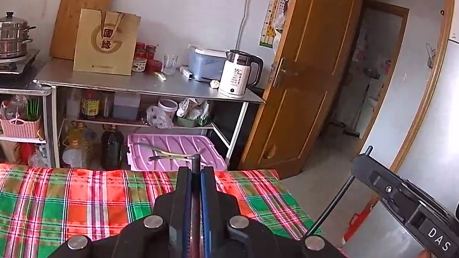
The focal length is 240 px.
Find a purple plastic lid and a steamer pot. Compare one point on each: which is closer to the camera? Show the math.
Purple plastic lid: pixel (176, 150), depth ≈ 142.6 cm
Steamer pot: pixel (8, 35), depth ≈ 86.9 cm
Comparison: 86.9 < 142.6
Closer to the camera: steamer pot
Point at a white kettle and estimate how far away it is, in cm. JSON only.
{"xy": [237, 73], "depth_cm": 125.1}
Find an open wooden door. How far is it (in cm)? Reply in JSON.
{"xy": [312, 54], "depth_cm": 142.9}
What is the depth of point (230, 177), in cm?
66.8
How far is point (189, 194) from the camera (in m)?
0.097
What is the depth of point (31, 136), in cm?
97.0
